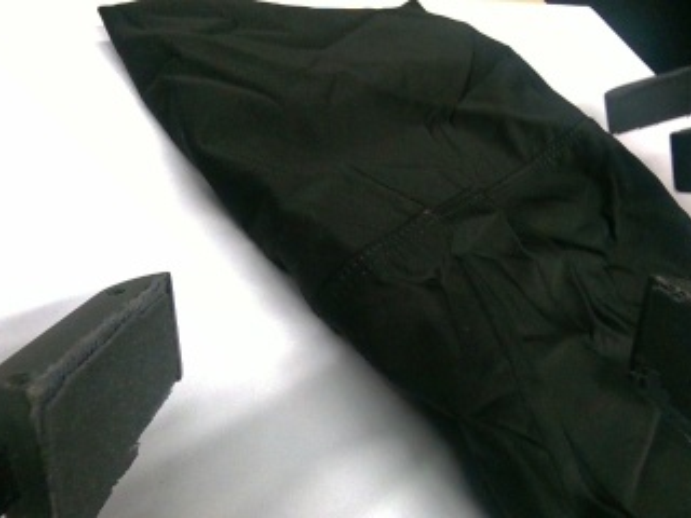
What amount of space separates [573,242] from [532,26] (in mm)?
203

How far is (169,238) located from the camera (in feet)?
0.422

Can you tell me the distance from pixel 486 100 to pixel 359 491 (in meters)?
0.160

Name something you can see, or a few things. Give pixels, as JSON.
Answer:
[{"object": "black garment", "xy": [424, 216]}]

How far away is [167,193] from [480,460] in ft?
0.375

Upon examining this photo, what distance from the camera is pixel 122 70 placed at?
0.153 meters

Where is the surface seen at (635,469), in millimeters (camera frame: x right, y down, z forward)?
(89, 64, 138)

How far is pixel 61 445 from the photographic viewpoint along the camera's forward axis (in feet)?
0.190

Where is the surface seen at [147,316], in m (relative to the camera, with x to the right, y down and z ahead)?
(-0.032, 0.009, 0.077)

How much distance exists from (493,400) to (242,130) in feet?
0.345

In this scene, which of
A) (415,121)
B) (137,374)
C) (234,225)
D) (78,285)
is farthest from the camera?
(415,121)

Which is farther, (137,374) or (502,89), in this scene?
(502,89)

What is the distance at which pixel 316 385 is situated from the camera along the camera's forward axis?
12.4 cm

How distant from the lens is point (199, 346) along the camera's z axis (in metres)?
0.117

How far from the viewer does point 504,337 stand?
0.136m

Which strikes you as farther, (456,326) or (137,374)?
(456,326)

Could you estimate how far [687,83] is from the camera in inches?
9.11

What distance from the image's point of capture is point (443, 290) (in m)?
0.136
